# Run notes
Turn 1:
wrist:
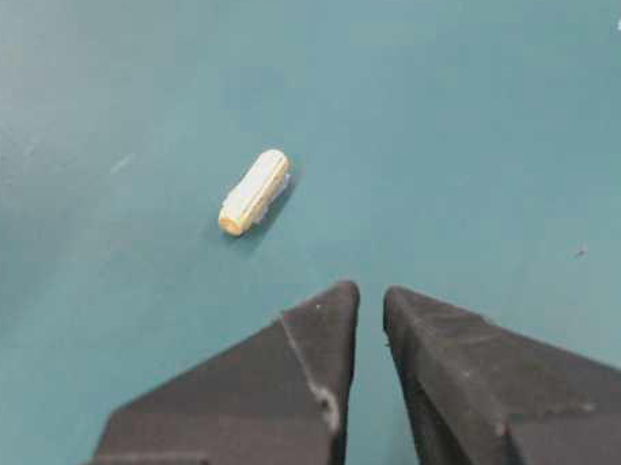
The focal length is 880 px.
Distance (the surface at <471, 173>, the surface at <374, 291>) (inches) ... 2
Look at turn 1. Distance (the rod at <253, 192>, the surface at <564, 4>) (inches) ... 5
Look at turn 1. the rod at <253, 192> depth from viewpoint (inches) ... 9
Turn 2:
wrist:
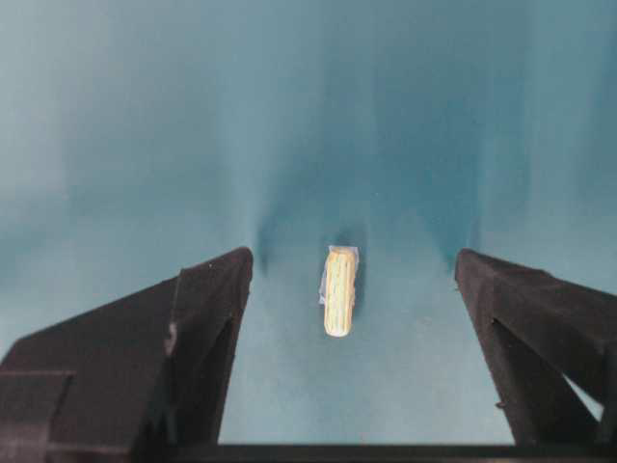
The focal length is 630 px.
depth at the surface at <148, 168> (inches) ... 6
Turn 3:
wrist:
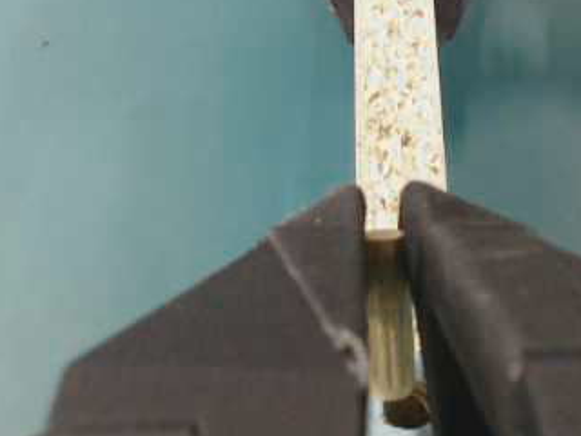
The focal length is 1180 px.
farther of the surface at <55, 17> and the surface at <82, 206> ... surface at <55, 17>
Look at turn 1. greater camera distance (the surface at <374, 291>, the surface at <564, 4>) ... surface at <564, 4>
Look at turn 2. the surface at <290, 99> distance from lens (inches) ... 6
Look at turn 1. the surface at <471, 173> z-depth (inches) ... 10
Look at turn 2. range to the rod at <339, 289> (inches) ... 6
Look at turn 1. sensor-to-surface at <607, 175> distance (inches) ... 10
